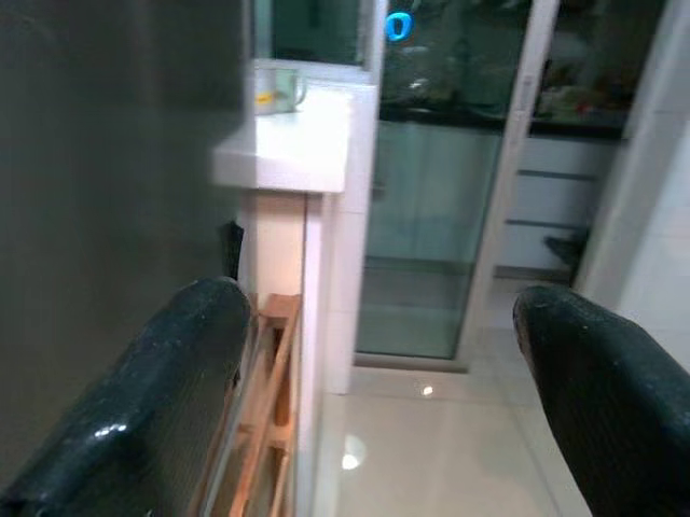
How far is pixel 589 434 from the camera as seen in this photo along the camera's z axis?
0.236 ft

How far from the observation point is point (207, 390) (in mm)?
76

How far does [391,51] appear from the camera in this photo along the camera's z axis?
1016 mm

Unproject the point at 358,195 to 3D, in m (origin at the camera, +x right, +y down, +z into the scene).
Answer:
(0.022, -0.139, 0.972)

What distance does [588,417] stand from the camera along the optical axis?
0.237ft

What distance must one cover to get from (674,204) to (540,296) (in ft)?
3.692

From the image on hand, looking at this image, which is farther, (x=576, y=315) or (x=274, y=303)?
(x=274, y=303)

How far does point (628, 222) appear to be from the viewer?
1.049 m

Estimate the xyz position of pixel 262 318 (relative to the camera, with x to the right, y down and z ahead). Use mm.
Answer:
(-95, 67, 484)

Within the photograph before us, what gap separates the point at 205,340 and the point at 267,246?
425mm

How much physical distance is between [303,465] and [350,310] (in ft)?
1.538

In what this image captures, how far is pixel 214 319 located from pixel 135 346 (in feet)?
0.047

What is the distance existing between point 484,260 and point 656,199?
0.409 metres

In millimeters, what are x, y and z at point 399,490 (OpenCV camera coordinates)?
(108, 497, 927)

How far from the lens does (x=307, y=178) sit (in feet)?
1.501

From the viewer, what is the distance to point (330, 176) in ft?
1.512

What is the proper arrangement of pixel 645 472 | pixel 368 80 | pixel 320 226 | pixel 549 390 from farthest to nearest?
pixel 368 80 > pixel 320 226 > pixel 549 390 > pixel 645 472

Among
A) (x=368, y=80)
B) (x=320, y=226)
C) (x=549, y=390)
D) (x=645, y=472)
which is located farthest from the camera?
(x=368, y=80)

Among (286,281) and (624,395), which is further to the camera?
(286,281)

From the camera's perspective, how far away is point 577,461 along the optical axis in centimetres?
7.5

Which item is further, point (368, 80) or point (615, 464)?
point (368, 80)

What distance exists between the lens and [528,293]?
0.314ft

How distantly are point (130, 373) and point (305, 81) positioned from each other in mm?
879
